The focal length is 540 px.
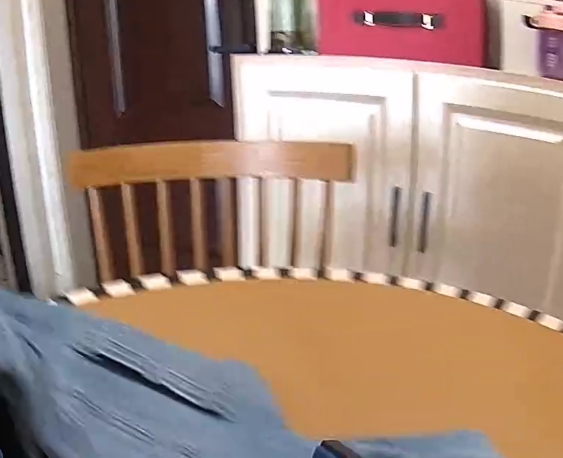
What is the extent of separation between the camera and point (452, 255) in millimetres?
1216

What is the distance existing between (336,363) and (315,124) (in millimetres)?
883

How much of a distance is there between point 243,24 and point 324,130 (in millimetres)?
704

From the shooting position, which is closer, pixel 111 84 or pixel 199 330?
pixel 199 330

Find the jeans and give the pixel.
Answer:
(120,415)

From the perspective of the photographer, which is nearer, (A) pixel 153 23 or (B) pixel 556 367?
(B) pixel 556 367

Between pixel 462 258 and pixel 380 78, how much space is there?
440 mm

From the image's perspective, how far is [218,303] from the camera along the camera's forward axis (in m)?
0.57

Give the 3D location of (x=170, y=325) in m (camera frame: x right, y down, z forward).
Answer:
(-0.110, 0.095, 0.521)

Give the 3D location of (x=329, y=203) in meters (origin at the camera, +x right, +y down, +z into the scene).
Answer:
(0.082, -0.044, 0.923)

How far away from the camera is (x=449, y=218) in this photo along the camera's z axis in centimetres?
119.6

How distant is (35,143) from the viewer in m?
2.01

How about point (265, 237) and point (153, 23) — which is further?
point (153, 23)

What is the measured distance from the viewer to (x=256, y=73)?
1.29m

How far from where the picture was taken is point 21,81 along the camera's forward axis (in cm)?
193.3

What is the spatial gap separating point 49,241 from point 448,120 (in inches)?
67.06

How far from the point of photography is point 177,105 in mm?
1954

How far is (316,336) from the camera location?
0.51 metres
